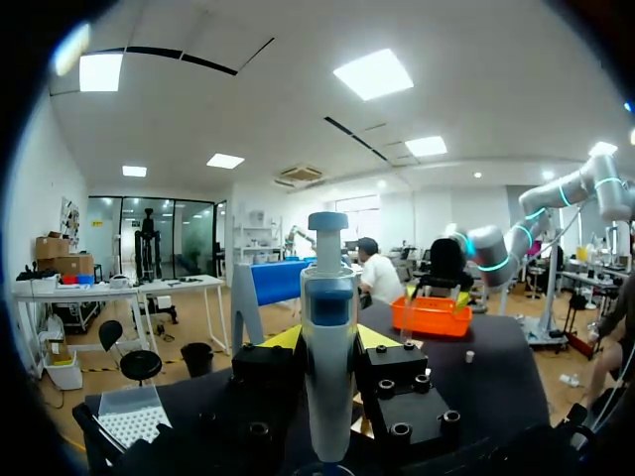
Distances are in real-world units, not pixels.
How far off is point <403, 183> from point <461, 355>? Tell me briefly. It comes to 492 cm.
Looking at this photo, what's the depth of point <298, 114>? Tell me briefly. Estimated at 222 cm.
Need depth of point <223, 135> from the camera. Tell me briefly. Close to 250 cm.
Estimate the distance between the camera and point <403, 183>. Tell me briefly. About 474 cm from the camera.
